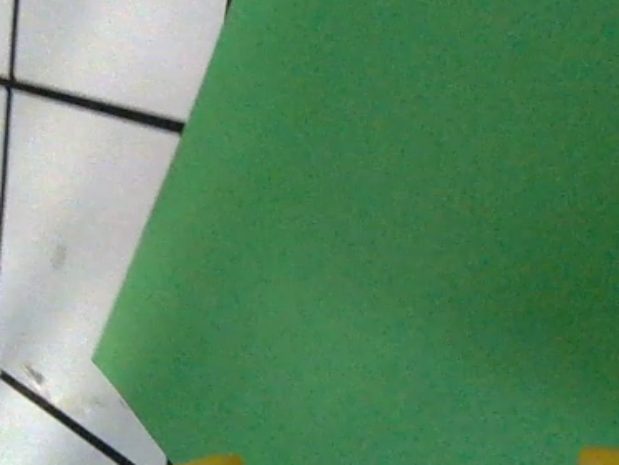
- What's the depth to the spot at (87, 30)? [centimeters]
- 20.1 cm
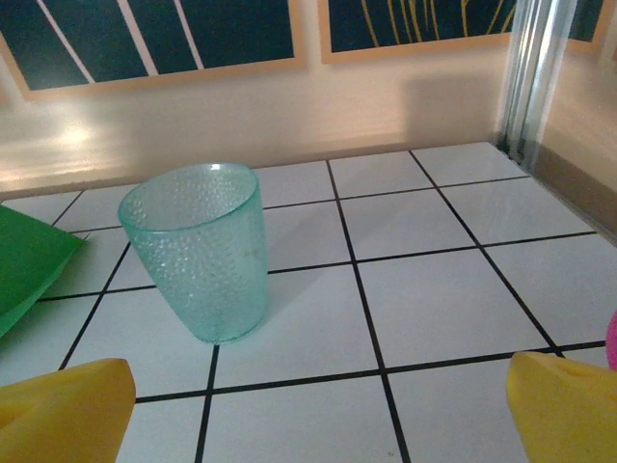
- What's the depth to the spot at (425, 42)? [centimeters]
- 43.3 cm
